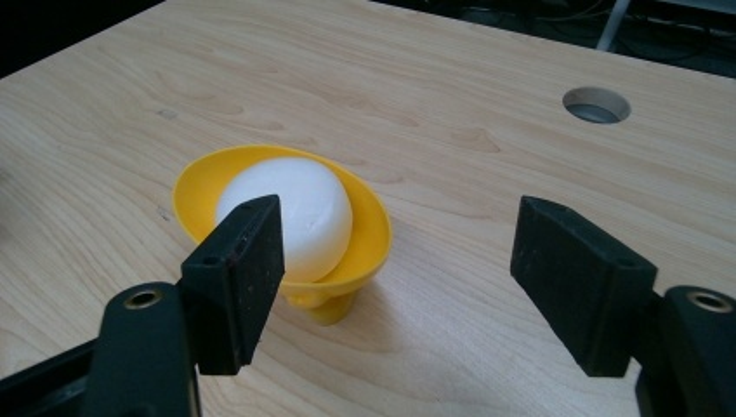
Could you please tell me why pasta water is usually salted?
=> Salting the water seasons the pasta from within as it cooks.
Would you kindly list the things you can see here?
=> I can see a yellow footed cup, a white egg-shaped object, two black gripper fingers and a wood-grain table with a round hole in it.
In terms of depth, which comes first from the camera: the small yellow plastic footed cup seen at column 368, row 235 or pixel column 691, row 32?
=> the small yellow plastic footed cup seen at column 368, row 235
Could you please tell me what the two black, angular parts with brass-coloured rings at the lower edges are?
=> They appear to be the fingers of the gripper that the camera is mounted on.
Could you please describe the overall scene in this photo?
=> A yellow footed cup holding a smooth white egg-shaped object stands on a light wood-grain tabletop. Two black gripper fingers reach in from the left and right, with the left one partly in front of the cup. There is a round hole in the tabletop toward the upper right, and the area beyond the table is dark.
